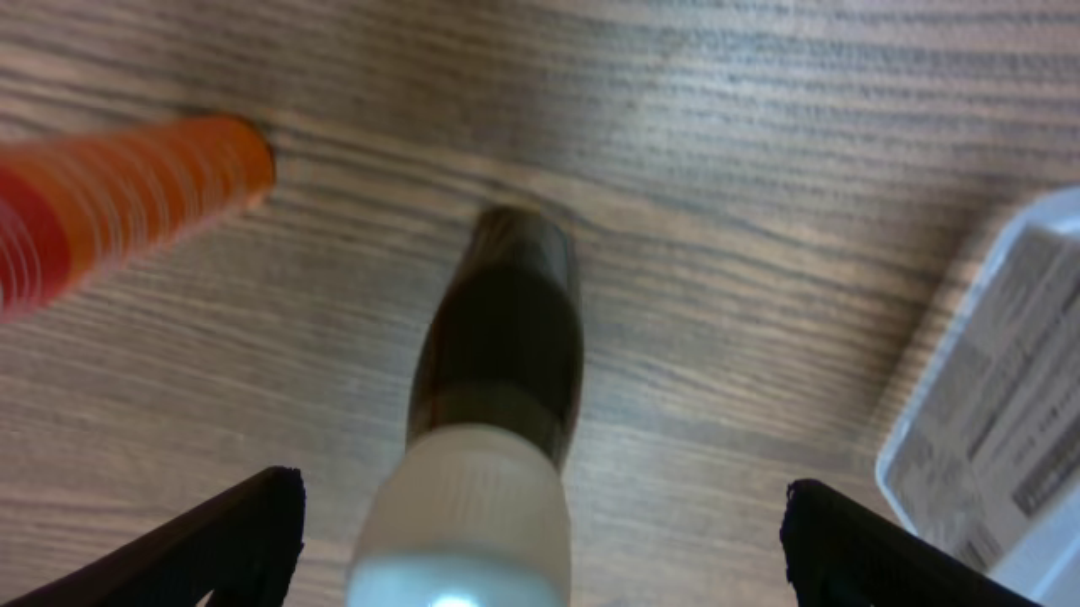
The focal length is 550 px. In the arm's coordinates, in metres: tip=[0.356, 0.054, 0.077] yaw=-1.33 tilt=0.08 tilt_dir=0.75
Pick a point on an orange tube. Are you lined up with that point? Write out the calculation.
Orange tube: at (110, 193)
Going straight down, the gripper lands at: (550, 310)
Error right in the picture ≈ -0.081 m
Error up in the picture ≈ 0.048 m
Picture right, in the arm's axes = (cos(yaw), sin(yaw)) = (cos(-1.33), sin(-1.33)) = (0.238, -0.971)
Picture up, in the arm's axes = (-sin(yaw), cos(yaw)) = (0.971, 0.238)
Move = error right × picture right + error up × picture up = -0.081 × (0.238, -0.971) + 0.048 × (0.971, 0.238) = (0.027, 0.090) m
New position = tip + move = (0.356, 0.054) + (0.027, 0.090) = (0.383, 0.144) m
Distance to move = √(0.027² + 0.090²) = 0.094 m
Lined up (within 0.02 m)? 0.094 ≥ 0.02, so no
